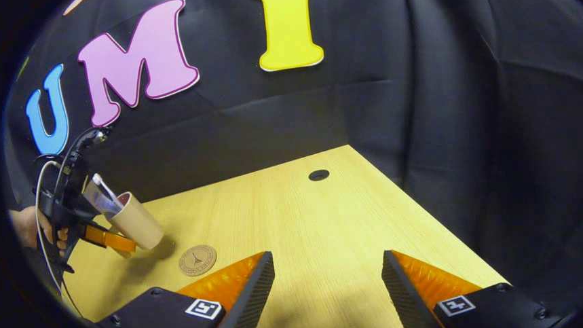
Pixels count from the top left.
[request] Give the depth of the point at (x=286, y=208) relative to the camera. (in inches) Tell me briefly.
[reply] From the lens, the point at (x=286, y=208) is about 18.2 inches away.
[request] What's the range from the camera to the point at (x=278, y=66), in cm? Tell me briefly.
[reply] The distance from the camera to the point at (x=278, y=66) is 50.9 centimetres.
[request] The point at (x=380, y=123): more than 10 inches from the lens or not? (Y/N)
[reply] Y.
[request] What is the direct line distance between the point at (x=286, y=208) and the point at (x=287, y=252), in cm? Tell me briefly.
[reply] The estimated distance from the point at (x=287, y=252) to the point at (x=286, y=208) is 13.3 centimetres.
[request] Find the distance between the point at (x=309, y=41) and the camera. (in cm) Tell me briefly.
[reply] From the viewpoint of this photo, the point at (x=309, y=41) is 47.9 centimetres away.
